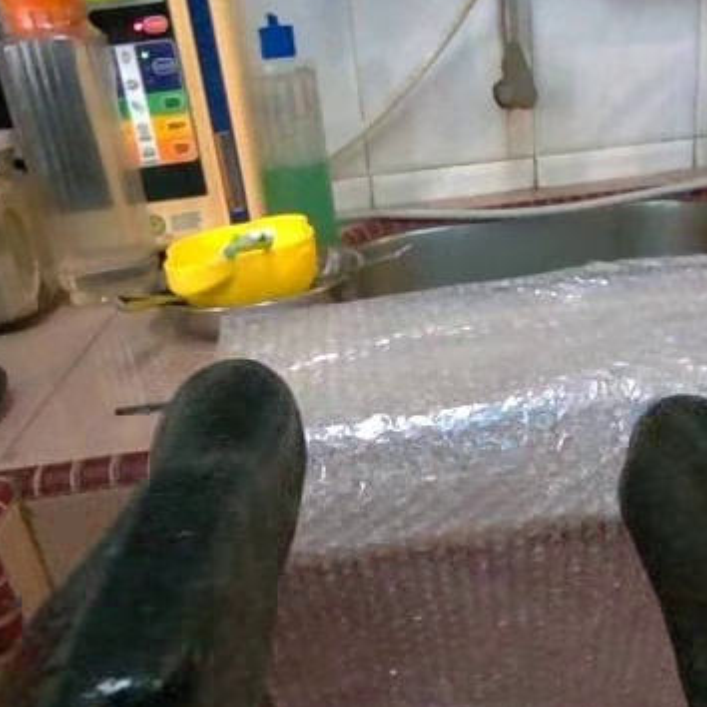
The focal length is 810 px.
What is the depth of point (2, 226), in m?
0.608
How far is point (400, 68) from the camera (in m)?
0.875
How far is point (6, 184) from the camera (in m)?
0.614
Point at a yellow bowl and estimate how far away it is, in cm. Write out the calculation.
Location: (256, 262)
Endpoints: (169, 279), (317, 248)
Size in pixels = sqrt((317 - 169)^2 + (279 - 248)^2) = 151 px
Actual size: about 10.7 cm
Depth = focal length * actual size / size in pixels = 810 * 10.7 / 151 = 57.4 cm
